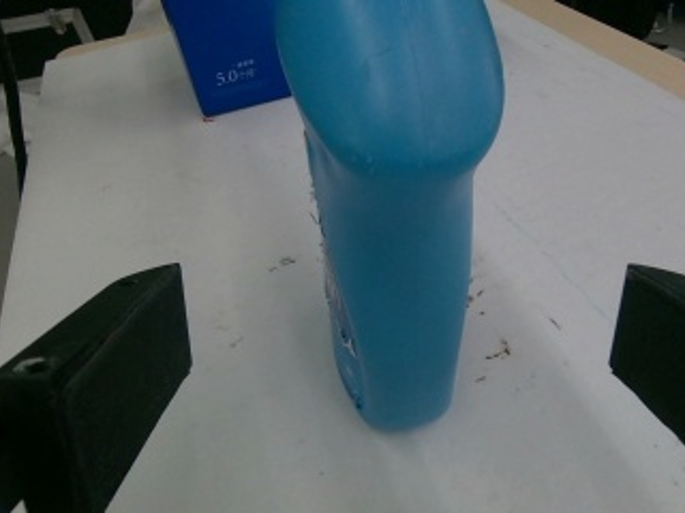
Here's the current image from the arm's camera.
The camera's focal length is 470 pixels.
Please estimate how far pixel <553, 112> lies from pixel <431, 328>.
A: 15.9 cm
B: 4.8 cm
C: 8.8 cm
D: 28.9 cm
D: 28.9 cm
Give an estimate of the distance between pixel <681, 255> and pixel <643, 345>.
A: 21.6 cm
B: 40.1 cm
A: 21.6 cm
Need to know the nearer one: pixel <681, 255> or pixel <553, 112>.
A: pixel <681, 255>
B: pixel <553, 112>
A: pixel <681, 255>
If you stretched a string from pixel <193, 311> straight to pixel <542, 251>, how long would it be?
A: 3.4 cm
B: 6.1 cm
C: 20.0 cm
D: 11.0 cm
C: 20.0 cm
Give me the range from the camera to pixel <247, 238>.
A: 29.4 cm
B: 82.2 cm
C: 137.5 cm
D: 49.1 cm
A: 29.4 cm
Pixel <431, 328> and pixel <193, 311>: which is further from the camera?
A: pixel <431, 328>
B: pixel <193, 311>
B: pixel <193, 311>
